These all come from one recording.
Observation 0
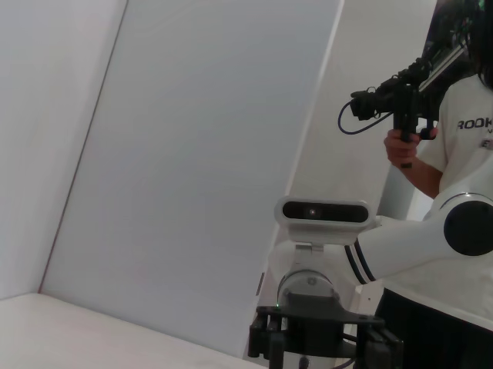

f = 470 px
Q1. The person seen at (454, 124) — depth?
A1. 45.2 inches

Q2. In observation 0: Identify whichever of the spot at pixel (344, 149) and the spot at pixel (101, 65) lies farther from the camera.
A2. the spot at pixel (344, 149)

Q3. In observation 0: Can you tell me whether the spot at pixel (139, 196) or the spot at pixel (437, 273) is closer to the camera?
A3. the spot at pixel (139, 196)

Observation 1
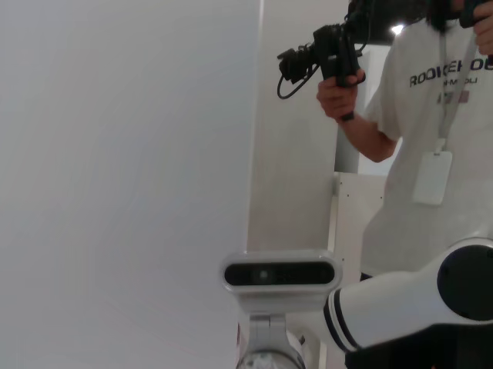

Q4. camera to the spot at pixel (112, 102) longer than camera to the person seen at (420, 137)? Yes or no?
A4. no

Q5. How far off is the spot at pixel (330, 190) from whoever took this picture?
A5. 70.7 inches

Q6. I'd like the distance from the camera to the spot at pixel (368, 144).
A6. 43.5 inches

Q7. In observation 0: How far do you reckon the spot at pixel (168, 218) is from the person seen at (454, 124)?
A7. 29.2 inches

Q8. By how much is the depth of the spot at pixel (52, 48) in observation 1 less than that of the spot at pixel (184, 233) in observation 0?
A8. 7.1 inches

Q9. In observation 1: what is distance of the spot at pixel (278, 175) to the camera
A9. 69.5 inches

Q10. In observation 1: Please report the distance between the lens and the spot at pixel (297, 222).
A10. 70.6 inches

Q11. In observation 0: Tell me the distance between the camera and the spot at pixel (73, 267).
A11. 35.0 inches

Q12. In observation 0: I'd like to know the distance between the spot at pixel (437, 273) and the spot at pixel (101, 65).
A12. 31.5 inches

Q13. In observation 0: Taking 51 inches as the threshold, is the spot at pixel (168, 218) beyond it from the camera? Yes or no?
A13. no

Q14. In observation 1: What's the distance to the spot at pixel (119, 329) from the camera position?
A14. 29.0 inches

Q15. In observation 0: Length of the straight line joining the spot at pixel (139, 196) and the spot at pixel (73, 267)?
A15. 7.3 inches

